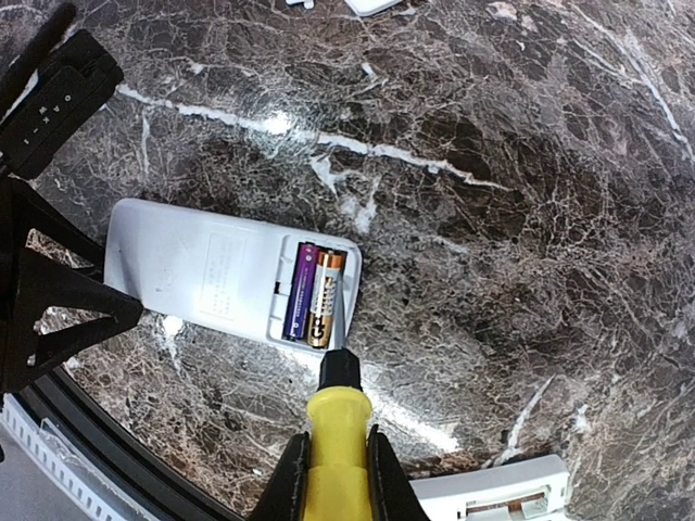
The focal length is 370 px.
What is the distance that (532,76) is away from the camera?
153mm

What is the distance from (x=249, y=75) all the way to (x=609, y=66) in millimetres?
195

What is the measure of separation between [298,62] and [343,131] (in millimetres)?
46

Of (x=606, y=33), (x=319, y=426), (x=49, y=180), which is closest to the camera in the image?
(x=319, y=426)

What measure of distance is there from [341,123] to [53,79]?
0.125 metres

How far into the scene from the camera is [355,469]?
7.2 centimetres

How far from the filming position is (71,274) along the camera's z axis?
12.6cm

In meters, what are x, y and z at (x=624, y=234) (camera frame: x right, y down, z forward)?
(0.147, -0.013, 0.151)

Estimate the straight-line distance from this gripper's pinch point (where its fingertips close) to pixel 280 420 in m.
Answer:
0.100

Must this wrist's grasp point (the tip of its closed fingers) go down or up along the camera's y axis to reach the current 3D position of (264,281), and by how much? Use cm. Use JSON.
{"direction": "up", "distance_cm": 4.3}

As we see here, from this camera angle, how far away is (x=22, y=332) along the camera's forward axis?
10.4 cm

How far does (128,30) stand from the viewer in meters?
0.183

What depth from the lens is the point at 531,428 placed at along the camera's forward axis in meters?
0.164

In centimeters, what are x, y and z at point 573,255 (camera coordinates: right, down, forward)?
(11.5, -0.3, 15.6)

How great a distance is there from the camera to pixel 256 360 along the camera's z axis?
18.3 cm

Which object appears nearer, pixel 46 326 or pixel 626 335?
pixel 626 335

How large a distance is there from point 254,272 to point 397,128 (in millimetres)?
93

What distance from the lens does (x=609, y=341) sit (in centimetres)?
15.5

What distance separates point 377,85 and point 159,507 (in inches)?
11.79

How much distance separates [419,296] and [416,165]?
6.1cm

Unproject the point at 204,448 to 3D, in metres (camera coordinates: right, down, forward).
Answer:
(-0.079, 0.111, 0.192)

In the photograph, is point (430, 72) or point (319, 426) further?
point (430, 72)

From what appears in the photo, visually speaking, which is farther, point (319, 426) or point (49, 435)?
point (49, 435)

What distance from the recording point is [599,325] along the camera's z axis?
156 mm

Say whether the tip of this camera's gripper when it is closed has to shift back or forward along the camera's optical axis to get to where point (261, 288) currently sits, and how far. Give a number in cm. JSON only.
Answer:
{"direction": "forward", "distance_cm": 6.7}

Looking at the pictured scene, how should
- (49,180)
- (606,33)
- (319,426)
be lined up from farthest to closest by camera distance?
(49,180) > (606,33) > (319,426)

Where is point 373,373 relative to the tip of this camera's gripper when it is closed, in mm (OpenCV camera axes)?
(17, 3, 81)
